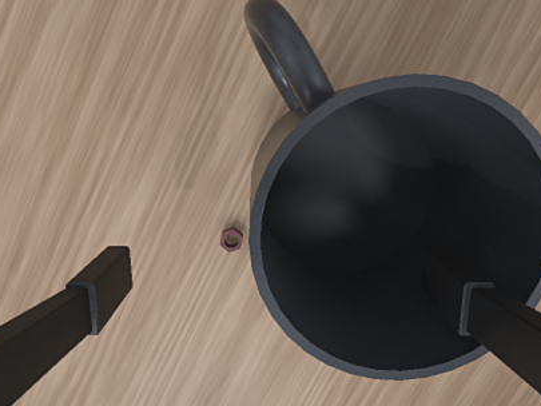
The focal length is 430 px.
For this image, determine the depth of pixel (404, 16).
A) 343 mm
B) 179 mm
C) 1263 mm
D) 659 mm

B

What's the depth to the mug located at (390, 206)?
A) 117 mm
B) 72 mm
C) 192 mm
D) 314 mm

C

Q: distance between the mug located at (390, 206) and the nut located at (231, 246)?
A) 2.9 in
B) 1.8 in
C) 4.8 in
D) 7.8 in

A

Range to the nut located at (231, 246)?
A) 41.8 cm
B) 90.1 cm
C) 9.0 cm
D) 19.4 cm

D

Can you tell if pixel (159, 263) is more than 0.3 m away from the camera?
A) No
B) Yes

A

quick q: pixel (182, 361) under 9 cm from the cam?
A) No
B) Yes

A

